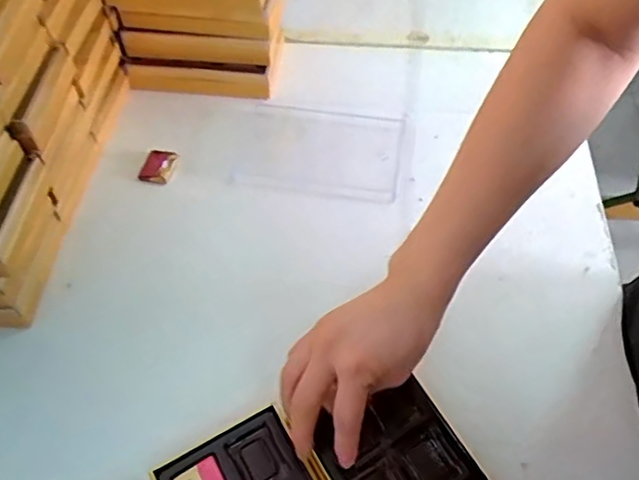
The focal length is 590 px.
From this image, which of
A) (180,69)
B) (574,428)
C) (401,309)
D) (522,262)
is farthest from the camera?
(180,69)

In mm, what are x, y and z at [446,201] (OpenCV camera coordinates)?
(86, -26, 403)

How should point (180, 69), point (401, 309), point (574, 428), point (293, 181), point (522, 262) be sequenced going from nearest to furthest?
point (401, 309) < point (574, 428) < point (522, 262) < point (293, 181) < point (180, 69)

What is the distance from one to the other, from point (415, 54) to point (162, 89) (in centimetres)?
31.3

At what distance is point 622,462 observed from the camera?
1.490ft

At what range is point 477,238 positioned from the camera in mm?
398

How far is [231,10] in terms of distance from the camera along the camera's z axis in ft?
2.071

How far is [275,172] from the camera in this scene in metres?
0.631

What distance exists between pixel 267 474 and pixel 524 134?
0.966 feet

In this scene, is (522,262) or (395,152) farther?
(395,152)

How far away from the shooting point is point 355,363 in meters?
0.379

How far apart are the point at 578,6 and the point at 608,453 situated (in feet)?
1.083

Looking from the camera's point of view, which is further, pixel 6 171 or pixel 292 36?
pixel 292 36

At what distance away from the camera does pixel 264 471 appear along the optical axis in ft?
1.412

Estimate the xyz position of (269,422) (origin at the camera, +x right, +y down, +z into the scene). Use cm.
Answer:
(-3.8, 13.7, 44.6)

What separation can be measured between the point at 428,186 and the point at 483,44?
252 millimetres

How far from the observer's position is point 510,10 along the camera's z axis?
78.6 centimetres

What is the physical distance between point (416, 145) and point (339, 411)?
358 mm

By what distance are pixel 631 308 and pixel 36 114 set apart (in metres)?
0.529

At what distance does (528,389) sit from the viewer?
501mm

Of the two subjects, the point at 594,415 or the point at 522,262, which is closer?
the point at 594,415

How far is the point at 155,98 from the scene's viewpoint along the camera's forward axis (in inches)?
27.76

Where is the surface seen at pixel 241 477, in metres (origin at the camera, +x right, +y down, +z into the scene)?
(-0.056, 0.170, 0.426)
